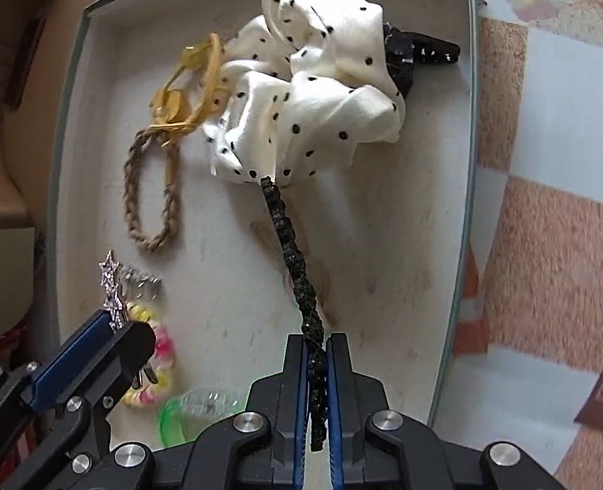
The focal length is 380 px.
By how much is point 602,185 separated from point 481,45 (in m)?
0.072

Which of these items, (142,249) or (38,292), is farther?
(38,292)

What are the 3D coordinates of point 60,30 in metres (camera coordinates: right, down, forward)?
(-0.379, -0.334, 0.440)

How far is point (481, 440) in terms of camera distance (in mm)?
133

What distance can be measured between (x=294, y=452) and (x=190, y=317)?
0.124m

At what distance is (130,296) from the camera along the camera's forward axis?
0.659ft

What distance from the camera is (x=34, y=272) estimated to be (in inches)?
46.56

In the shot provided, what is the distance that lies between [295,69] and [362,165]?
0.159 feet

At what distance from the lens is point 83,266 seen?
0.684 feet

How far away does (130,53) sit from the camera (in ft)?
0.637

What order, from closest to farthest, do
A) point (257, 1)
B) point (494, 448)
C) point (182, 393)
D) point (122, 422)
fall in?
point (494, 448) → point (257, 1) → point (182, 393) → point (122, 422)

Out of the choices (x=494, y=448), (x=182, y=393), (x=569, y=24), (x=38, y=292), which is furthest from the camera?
(x=38, y=292)

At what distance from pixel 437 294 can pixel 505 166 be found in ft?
0.180

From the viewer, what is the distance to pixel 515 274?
127 millimetres

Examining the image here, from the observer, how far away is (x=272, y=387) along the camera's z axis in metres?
0.095

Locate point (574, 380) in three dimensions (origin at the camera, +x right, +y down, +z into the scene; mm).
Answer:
(108, 54, 116)

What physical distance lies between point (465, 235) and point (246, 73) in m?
0.093

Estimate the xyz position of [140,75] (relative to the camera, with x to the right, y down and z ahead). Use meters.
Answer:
(-0.093, -0.097, 0.191)

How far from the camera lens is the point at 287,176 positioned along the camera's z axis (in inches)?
4.85

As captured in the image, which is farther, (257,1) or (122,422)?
(122,422)

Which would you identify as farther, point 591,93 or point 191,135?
point 191,135

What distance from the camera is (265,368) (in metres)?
0.168

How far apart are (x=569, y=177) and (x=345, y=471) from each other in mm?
125
